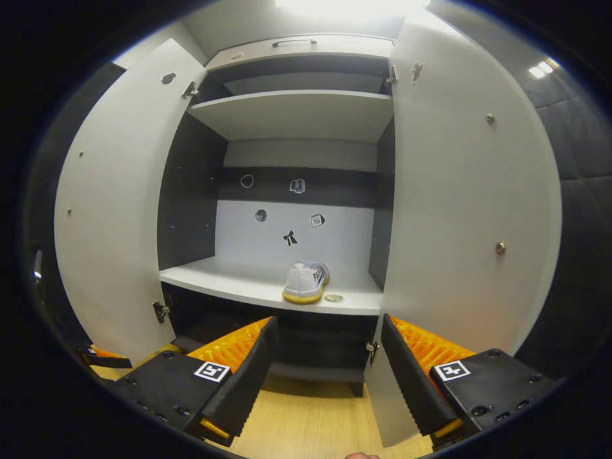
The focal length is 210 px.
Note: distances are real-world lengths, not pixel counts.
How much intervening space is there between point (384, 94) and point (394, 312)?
21.03 inches

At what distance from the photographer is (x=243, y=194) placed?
61.3 cm

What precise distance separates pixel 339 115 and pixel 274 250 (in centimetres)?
46.1

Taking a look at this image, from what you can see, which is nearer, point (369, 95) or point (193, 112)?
point (369, 95)

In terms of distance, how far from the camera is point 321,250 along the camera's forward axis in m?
0.59

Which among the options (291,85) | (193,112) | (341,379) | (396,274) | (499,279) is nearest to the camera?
(499,279)

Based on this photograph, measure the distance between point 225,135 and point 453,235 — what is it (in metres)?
0.68

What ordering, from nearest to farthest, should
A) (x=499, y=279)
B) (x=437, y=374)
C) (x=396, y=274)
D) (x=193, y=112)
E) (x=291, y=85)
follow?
1. (x=437, y=374)
2. (x=499, y=279)
3. (x=396, y=274)
4. (x=193, y=112)
5. (x=291, y=85)

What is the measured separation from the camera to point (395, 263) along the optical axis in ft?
0.89

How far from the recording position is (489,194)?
0.09 m

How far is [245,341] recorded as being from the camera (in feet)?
0.34

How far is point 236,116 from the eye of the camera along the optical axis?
438 millimetres

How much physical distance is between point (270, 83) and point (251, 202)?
17.14 inches

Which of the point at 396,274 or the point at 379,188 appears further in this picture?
the point at 379,188

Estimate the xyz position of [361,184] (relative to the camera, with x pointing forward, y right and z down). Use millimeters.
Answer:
(572, 159, -152)

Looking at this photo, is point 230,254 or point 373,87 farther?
point 230,254

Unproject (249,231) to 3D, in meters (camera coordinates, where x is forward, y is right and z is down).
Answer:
(0.613, -0.174, 0.005)

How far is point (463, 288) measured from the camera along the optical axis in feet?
0.36

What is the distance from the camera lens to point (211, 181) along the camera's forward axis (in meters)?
0.57

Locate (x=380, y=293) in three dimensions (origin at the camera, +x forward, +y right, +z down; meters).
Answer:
(0.378, 0.148, 0.149)

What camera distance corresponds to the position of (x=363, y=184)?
0.57 m

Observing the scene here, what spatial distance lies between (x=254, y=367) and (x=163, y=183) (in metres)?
0.46

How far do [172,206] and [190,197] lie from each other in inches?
3.10
